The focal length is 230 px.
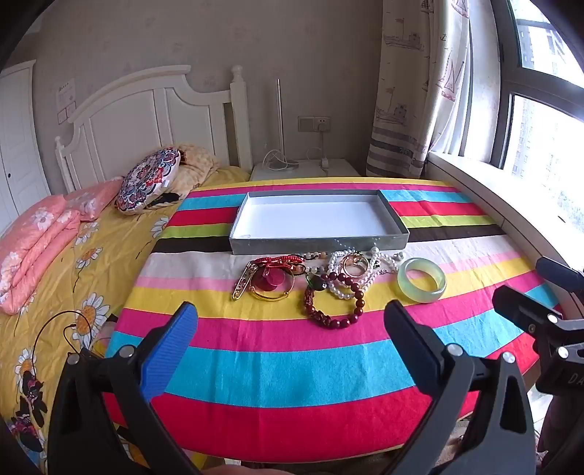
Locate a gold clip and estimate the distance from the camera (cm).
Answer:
(245,280), 30.6 cm

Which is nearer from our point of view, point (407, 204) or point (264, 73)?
point (407, 204)

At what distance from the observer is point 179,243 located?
1.276 feet

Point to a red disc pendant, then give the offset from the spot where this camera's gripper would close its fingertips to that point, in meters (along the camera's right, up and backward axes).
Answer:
[270, 281], offset (-0.026, -0.019, -0.158)

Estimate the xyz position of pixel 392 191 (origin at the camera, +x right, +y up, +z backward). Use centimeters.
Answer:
(25.9, 12.6, -52.8)

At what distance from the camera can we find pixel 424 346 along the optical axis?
67mm

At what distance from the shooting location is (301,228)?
40.2cm

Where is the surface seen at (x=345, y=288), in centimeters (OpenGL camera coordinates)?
(7.3, -6.3, -29.1)

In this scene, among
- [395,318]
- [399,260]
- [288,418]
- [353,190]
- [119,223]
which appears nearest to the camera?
[395,318]

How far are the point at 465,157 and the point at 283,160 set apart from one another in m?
0.888

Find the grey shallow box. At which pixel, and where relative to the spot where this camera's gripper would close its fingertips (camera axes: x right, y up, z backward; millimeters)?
[319,241], offset (44, 33, -210)

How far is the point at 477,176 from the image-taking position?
0.496 m

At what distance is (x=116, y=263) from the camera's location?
0.564 m

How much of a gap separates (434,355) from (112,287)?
709 mm

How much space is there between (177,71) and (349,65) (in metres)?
0.887

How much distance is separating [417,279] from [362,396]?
0.631ft

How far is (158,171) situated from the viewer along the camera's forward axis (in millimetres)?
772

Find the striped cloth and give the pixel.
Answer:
[292,365]

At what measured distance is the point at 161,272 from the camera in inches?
12.95

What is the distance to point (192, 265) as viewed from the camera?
1.113 feet

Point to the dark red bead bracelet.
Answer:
(334, 305)

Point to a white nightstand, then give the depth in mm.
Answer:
(307, 170), 1049 mm

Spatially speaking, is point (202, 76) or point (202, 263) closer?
point (202, 263)
